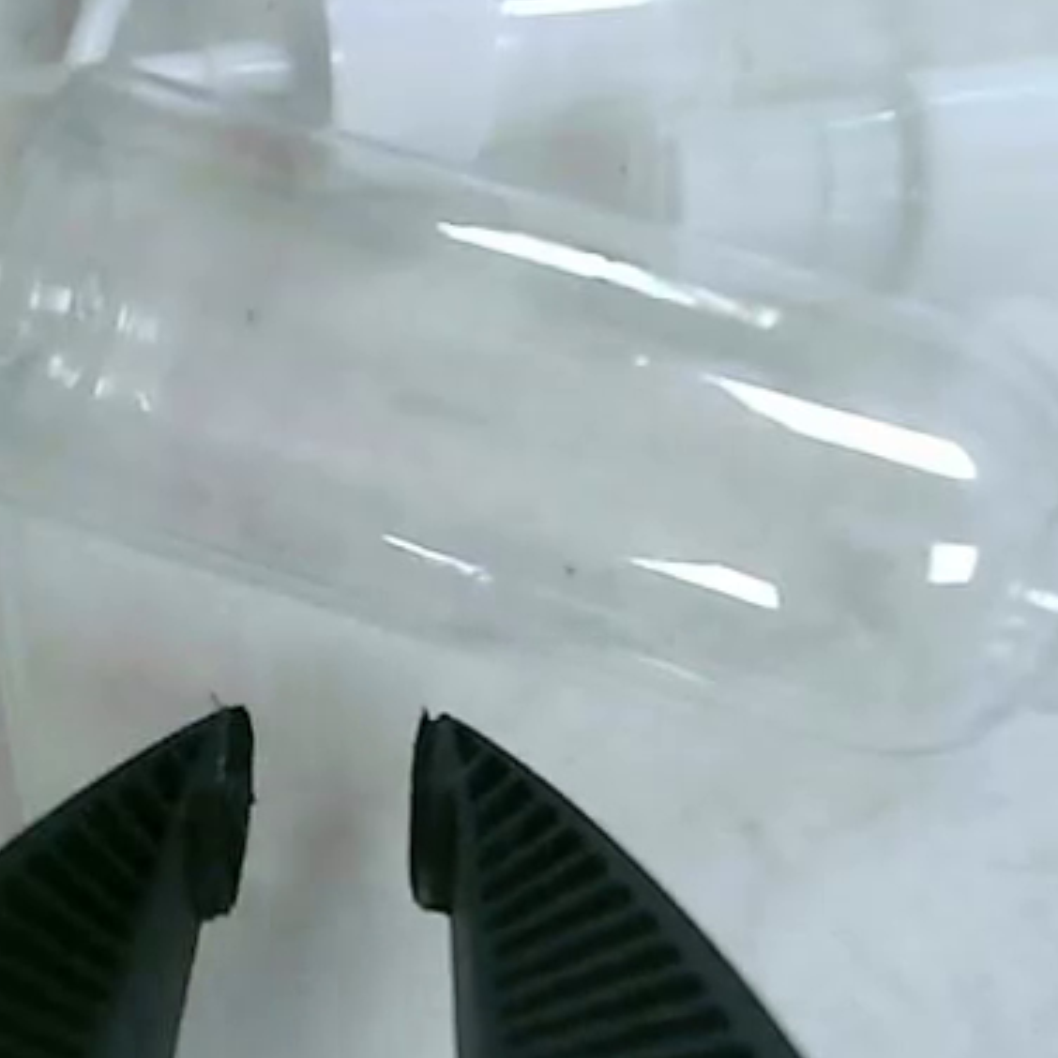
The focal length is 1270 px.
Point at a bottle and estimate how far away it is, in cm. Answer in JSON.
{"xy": [412, 395], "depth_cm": 17.6}
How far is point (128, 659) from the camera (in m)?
0.179
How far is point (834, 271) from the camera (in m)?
0.178
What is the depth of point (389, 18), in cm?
16.9
